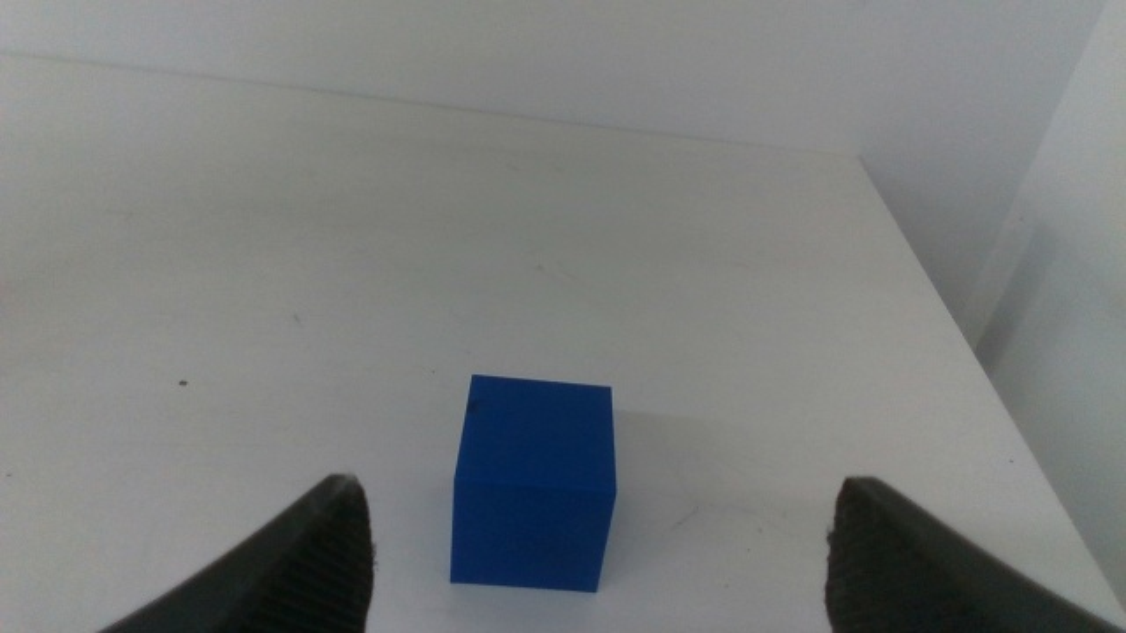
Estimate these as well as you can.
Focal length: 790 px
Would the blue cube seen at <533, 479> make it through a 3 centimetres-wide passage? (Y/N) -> N.
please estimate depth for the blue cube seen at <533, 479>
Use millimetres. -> The blue cube seen at <533, 479> sits about 239 millimetres away.
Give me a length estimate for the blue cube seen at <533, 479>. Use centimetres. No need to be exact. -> That's around 7 centimetres.
